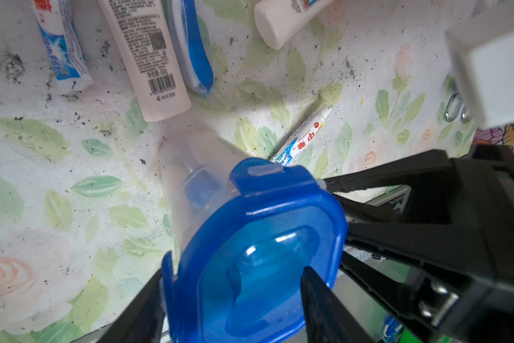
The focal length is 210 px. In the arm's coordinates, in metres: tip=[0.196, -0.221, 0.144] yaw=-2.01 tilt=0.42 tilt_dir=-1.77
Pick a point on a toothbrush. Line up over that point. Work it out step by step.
Toothbrush: pixel (189, 37)
Going straight down, the gripper lands at: (237, 280)
Offset right in the picture ≈ 0.012 m, ignoring height (the point only appears left of the landing spot because of the viewpoint)
Offset up in the picture ≈ 0.105 m
Picture right, in the arm's axes = (cos(yaw), sin(yaw)) = (cos(-2.01), sin(-2.01)) = (-0.425, -0.905)
Picture up, in the arm's axes = (-sin(yaw), cos(yaw)) = (0.905, -0.425)
Move = offset right * picture right + offset up * picture up = 0.012 * (-0.425, -0.905) + 0.105 * (0.905, -0.425) = (0.090, -0.055) m
Target = tip + move = (0.196, -0.221) + (0.090, -0.055) = (0.286, -0.276) m
Length of the move = sqrt(0.090^2 + (-0.055)^2) = 0.105 m
Lined up to begin with (within 0.02 m)? 0.105 >= 0.02, so no
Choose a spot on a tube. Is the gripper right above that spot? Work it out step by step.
Tube: pixel (62, 42)
Going straight down, the gripper lands at: (237, 280)
Offset right in the picture ≈ -0.070 m
Offset up in the picture ≈ 0.099 m
Picture right, in the arm's axes = (cos(yaw), sin(yaw)) = (cos(-2.01), sin(-2.01)) = (-0.425, -0.905)
Picture up, in the arm's axes = (-sin(yaw), cos(yaw)) = (0.905, -0.425)
Move = offset right * picture right + offset up * picture up = -0.070 * (-0.425, -0.905) + 0.099 * (0.905, -0.425) = (0.119, 0.021) m
Target = tip + move = (0.196, -0.221) + (0.119, 0.021) = (0.315, -0.200) m
Length of the move = sqrt(0.119^2 + 0.021^2) = 0.121 m
Lined up (within 0.02 m)? 0.121 >= 0.02, so no
